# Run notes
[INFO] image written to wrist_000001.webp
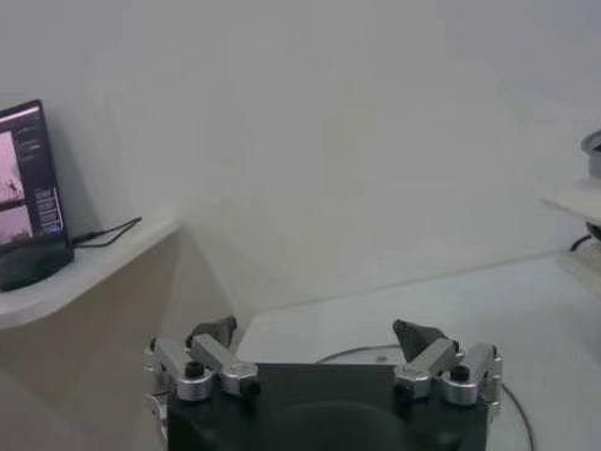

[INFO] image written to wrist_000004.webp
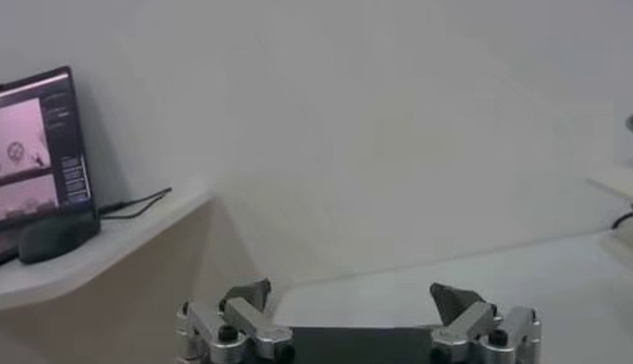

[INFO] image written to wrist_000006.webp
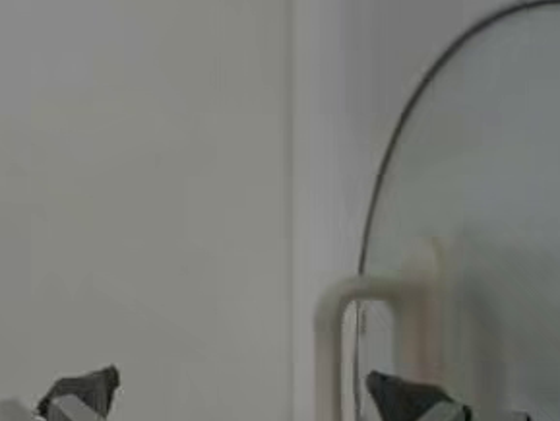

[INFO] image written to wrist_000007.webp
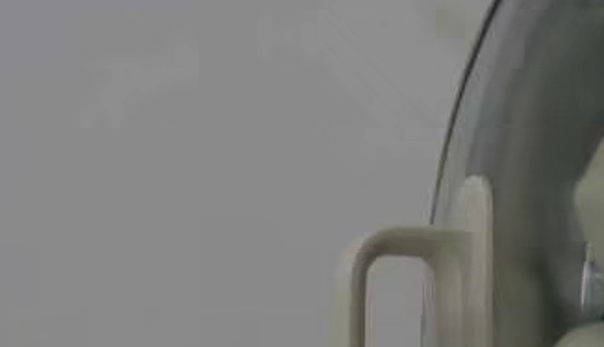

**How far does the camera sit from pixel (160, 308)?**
0.505 m

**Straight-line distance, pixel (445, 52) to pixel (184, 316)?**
0.330 m

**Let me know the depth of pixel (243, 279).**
0.507 m

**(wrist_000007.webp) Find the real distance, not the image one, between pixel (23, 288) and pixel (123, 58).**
0.220 m

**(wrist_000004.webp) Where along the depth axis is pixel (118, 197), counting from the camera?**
0.757 m

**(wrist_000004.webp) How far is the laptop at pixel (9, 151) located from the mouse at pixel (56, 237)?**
0.351 m

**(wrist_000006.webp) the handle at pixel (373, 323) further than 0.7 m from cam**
no

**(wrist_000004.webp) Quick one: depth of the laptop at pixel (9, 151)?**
0.727 m

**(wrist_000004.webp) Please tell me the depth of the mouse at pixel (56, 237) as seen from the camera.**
0.486 m

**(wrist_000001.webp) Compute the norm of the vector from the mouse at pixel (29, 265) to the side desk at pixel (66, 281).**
0.070 m

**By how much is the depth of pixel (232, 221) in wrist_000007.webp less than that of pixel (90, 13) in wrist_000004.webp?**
0.171 m

